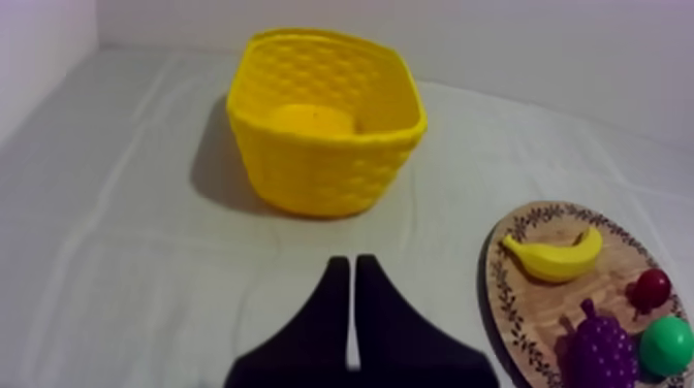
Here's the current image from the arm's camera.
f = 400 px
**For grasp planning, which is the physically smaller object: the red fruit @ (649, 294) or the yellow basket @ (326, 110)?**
the red fruit

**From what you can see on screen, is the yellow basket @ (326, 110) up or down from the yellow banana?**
up

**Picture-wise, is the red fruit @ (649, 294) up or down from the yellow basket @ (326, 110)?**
down

